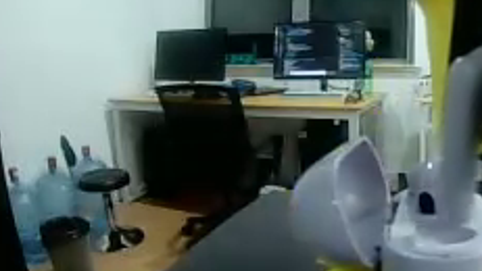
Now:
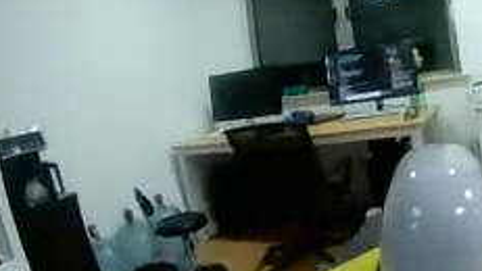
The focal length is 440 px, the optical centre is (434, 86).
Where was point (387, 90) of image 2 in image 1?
[332, 70]
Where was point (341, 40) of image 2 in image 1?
[296, 13]
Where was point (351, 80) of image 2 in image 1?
[298, 55]
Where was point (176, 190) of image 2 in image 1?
[106, 145]
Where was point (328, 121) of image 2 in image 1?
[268, 94]
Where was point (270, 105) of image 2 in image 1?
[213, 70]
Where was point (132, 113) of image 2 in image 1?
[72, 57]
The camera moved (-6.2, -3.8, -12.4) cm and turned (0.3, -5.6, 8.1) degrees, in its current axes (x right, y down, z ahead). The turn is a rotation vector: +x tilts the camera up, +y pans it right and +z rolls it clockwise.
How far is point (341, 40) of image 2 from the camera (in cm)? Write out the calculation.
In image 1: (296, 13)
Lens distortion: too large to triangulate
Estimated depth ≈ 332.9 cm
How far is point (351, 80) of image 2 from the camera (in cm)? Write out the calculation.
In image 1: (298, 55)
Lens distortion: too large to triangulate
Estimated depth ≈ 279.1 cm
